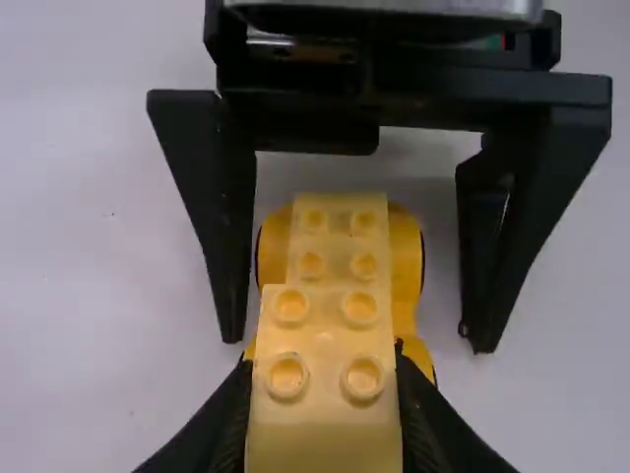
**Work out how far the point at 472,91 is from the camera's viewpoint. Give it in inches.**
~4.0 in

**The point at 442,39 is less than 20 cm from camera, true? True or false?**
true

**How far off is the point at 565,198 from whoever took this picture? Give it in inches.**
~4.3 in

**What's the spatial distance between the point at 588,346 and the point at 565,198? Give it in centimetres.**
~6.6 cm

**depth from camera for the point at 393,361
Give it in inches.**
~3.4 in

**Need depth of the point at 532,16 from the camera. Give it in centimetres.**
~6.5 cm

